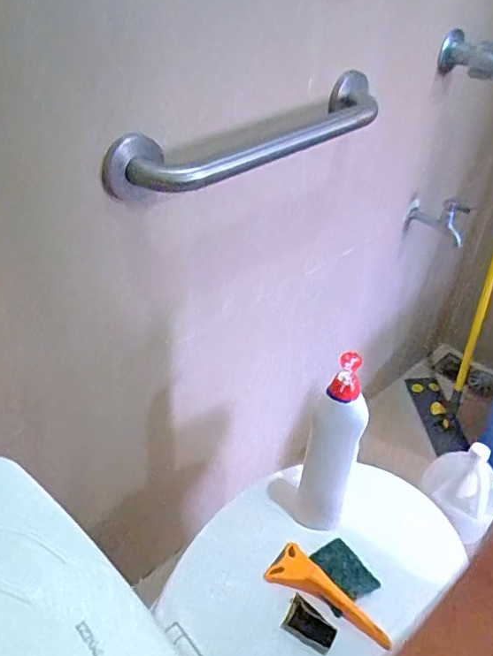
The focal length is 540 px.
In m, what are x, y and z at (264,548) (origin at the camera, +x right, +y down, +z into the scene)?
(0.024, 0.300, 0.738)

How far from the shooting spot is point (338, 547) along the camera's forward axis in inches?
28.91

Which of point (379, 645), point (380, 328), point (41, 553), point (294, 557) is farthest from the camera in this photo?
point (380, 328)

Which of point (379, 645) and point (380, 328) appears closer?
point (379, 645)

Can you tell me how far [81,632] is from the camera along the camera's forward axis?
13.87 inches

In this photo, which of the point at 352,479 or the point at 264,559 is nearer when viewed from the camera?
the point at 264,559

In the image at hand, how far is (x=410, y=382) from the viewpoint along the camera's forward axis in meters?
1.592

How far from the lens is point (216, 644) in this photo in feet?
2.110

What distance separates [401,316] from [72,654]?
1.235 m

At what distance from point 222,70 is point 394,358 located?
3.116 ft

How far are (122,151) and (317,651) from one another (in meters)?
0.619

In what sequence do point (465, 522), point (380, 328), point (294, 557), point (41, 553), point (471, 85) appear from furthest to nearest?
point (380, 328)
point (465, 522)
point (471, 85)
point (294, 557)
point (41, 553)

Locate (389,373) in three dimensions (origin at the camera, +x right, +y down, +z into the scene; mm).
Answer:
(416, 133, 1581)

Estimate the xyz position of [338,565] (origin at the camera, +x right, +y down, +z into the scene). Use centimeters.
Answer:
(12.2, 31.5, 71.8)

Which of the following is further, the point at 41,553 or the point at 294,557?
the point at 294,557

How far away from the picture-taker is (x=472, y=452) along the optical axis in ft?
3.390

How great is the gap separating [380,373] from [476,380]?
0.919 feet

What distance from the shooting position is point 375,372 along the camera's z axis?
160.1cm

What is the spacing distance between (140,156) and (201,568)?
520 millimetres

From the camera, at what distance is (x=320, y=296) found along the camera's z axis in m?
1.419

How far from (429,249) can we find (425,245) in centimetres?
1.9

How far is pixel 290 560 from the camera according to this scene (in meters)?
0.702

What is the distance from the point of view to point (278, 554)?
2.386 feet
